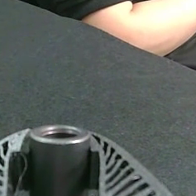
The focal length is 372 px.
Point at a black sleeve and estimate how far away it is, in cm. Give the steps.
Location: (59, 191)
Opposite edges: (26, 187), (88, 189)
Size in pixels = sqrt((88 - 26)**2 + (189 - 187)**2) = 62 px
Physical size ~ 2.1 cm
Depth = focal length * physical size / size in pixels = 372 * 2.1 / 62 = 12.6 cm
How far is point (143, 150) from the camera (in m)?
0.291
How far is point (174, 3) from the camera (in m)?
0.515
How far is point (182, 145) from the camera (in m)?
0.301
